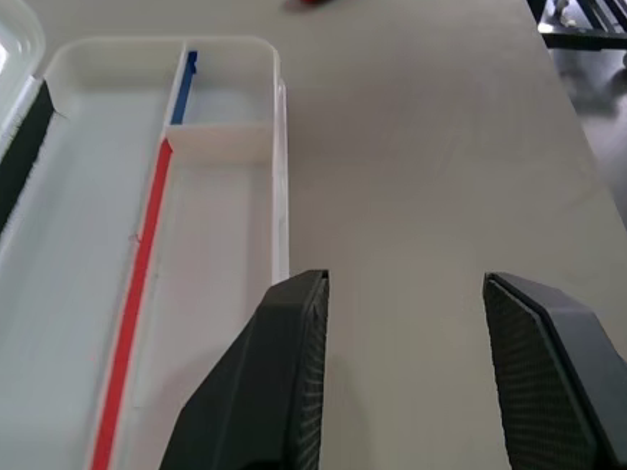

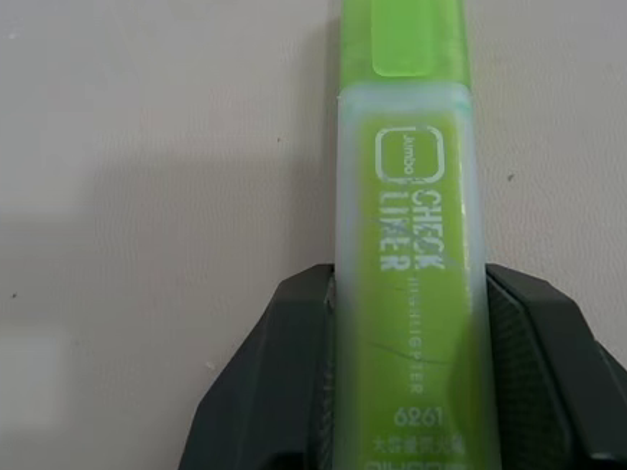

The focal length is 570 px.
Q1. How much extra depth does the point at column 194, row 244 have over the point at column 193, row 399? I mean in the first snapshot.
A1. 12.9 cm

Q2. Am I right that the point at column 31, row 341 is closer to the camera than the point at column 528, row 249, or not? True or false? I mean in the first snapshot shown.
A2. true

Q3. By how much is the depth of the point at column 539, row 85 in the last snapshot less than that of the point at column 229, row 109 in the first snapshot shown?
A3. 12.8 cm

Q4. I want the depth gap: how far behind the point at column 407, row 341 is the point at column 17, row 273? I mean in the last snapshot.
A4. 3.7 cm

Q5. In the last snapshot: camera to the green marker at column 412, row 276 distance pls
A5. 8.6 cm

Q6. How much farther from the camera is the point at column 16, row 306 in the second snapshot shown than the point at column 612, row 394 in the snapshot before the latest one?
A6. 5.6 cm

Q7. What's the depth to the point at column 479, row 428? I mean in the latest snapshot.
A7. 7.6 cm

